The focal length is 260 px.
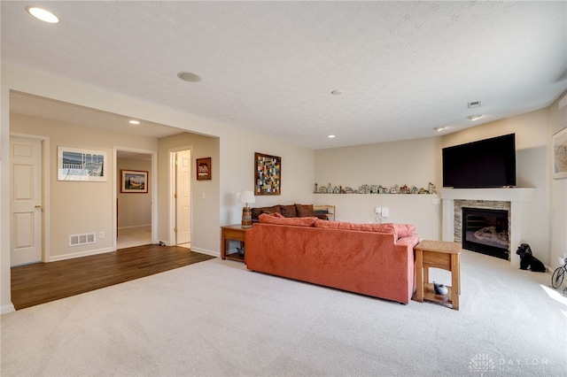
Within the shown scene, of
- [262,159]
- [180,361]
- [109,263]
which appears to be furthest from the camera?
[262,159]

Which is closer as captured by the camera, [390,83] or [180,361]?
[180,361]

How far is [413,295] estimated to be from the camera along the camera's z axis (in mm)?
2879

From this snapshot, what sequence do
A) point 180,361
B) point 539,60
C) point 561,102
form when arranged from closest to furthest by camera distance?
point 180,361 → point 539,60 → point 561,102

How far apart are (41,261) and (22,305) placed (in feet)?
7.05

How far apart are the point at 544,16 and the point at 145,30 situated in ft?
9.28

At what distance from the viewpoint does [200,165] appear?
4.90 meters

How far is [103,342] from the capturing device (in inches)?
78.8

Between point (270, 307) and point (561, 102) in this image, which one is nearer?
point (270, 307)

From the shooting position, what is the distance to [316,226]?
10.6 ft

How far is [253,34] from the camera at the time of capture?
1.99m

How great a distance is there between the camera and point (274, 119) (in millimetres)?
4340

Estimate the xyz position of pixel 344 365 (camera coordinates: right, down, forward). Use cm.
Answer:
(41, 119, 176)

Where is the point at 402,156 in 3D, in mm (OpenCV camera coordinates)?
(2745, -745, 6020)

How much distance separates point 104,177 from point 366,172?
568 centimetres

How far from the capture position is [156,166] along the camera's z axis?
19.0ft

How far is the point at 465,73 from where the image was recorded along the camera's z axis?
2.63 meters

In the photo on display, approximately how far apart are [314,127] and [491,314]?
3.62 m

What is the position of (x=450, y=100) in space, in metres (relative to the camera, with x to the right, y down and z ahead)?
(2.17, -1.14, 3.39)

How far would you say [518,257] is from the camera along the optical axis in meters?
4.01

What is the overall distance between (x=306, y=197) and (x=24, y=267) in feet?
18.4

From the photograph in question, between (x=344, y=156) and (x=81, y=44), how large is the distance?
573 cm

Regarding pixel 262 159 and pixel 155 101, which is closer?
pixel 155 101
